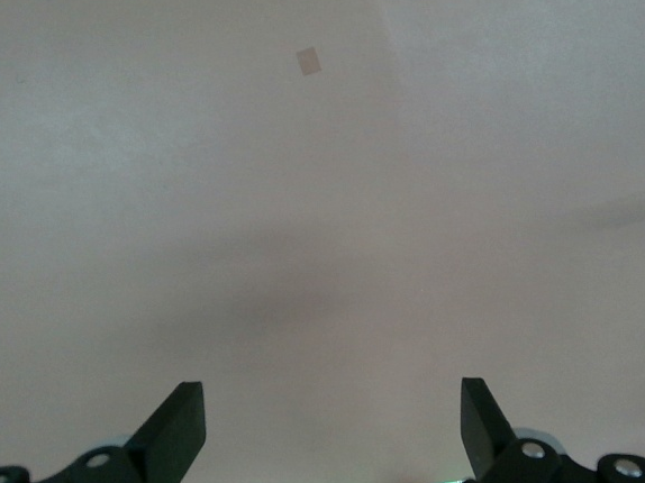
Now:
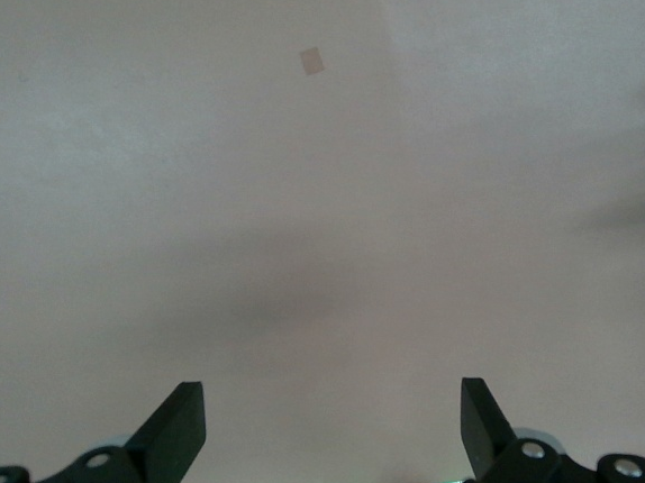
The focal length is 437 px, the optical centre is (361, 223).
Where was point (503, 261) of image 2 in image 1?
[502, 260]
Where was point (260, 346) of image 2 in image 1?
[258, 346]
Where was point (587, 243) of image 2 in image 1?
[585, 242]
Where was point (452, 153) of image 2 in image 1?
[449, 152]
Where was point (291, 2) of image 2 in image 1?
[288, 3]
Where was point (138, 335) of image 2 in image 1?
[137, 336]
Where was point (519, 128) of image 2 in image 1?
[517, 127]
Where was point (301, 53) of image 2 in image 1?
[298, 53]
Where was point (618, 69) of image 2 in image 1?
[615, 67]
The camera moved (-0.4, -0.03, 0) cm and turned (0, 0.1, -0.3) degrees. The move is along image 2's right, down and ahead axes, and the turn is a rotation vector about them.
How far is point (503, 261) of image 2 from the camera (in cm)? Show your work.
In image 1: (502, 260)
Lens distortion: small
Corrected for the turn = (502, 260) rotated by (0, -0.1, 0.3) degrees = (501, 261)
Parallax in x = 501 - 503 = -2 px, too small to triangulate
Estimated depth ≈ 57.6 cm
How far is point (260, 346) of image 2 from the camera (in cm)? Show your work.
In image 1: (258, 346)
Lens distortion: small
Corrected for the turn = (258, 346) rotated by (0, -0.1, 0.3) degrees = (257, 346)
Parallax in x = 257 - 260 = -3 px, too small to triangulate
Estimated depth ≈ 60.8 cm
